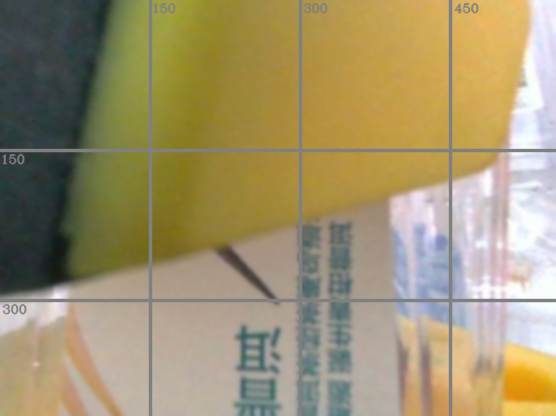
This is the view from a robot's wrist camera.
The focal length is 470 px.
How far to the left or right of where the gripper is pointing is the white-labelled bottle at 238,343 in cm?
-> right by 0.1 cm
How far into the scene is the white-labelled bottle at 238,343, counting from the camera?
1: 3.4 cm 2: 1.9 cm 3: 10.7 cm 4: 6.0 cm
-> 4
